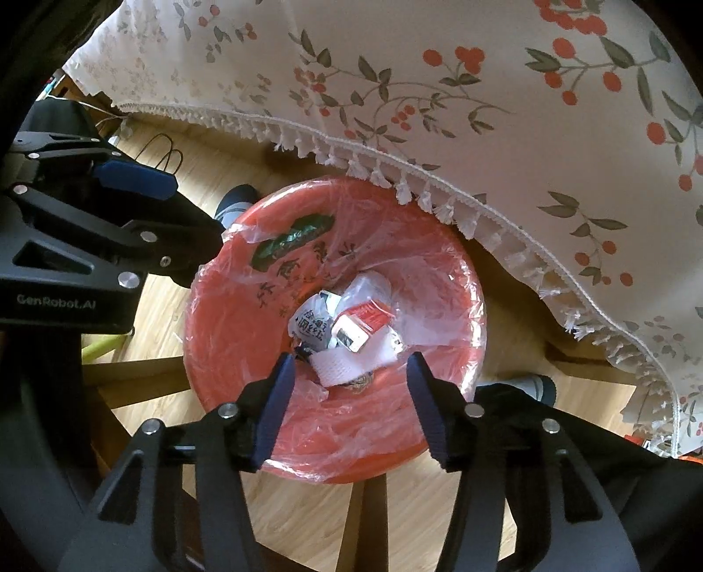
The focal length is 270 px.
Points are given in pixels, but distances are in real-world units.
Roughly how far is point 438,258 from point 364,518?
322 millimetres

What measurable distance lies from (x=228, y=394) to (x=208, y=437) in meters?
0.23

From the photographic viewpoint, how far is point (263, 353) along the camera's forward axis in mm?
362

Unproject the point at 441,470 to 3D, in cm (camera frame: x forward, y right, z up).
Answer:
(44.4, 19.2, -36.4)

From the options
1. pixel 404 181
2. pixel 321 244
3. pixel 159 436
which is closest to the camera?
pixel 159 436

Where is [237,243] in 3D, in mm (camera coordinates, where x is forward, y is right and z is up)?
(271, -118, 52)

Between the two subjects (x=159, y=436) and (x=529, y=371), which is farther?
(x=529, y=371)

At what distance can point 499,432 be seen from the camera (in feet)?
0.22

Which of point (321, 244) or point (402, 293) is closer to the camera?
point (321, 244)

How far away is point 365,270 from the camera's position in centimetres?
42.6

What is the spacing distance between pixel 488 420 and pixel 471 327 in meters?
0.17

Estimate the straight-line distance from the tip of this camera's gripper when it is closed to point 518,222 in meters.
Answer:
0.14

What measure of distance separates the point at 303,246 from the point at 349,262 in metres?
0.09

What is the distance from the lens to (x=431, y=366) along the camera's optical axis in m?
0.27

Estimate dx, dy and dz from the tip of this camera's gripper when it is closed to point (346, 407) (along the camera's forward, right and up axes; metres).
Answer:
(0.231, -0.003, -0.127)

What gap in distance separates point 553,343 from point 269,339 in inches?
21.59

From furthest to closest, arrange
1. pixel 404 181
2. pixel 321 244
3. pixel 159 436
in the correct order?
pixel 321 244 > pixel 404 181 > pixel 159 436

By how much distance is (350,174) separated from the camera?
227 millimetres

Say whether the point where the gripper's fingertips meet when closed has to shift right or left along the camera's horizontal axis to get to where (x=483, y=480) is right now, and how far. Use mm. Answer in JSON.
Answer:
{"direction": "right", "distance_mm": 32}

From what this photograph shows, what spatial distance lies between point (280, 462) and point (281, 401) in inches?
7.11

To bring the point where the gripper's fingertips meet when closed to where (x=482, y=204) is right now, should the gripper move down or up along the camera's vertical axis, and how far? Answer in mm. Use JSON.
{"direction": "up", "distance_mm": 97}

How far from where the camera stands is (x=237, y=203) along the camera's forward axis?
0.52 m

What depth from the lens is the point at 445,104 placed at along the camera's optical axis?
0.371 ft

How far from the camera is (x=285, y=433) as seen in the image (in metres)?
0.27

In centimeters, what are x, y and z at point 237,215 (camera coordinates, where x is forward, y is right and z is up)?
(50.6, -22.7, 15.6)

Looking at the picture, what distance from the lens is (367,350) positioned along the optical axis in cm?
42.4

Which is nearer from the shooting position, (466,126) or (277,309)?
(466,126)
